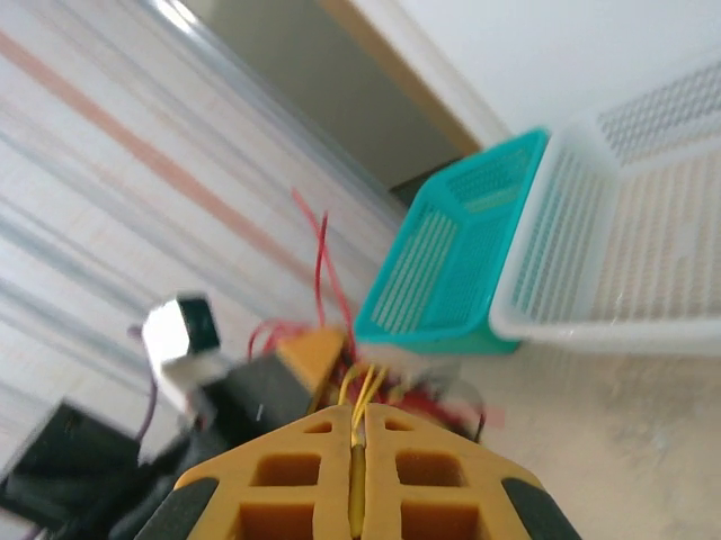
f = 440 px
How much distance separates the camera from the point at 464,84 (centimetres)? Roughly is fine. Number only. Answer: 76
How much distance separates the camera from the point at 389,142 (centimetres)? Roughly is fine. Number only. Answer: 93
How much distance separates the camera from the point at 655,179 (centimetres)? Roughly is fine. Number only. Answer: 54
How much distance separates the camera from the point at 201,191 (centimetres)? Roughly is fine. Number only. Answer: 80
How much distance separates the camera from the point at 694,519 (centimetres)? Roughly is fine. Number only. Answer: 33
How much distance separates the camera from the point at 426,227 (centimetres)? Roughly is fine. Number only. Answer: 78
